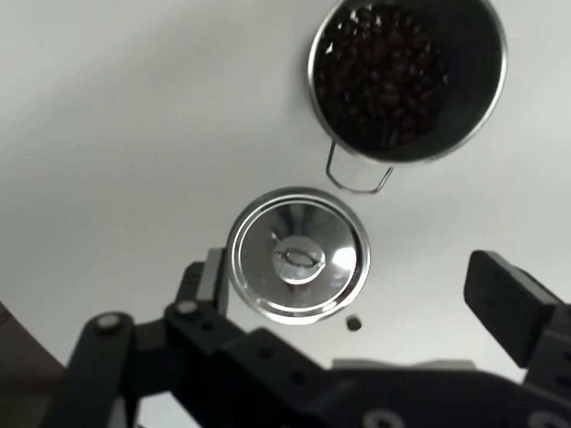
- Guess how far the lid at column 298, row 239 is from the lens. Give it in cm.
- approximately 30.9 centimetres
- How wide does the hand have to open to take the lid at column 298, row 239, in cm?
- approximately 10.3 centimetres
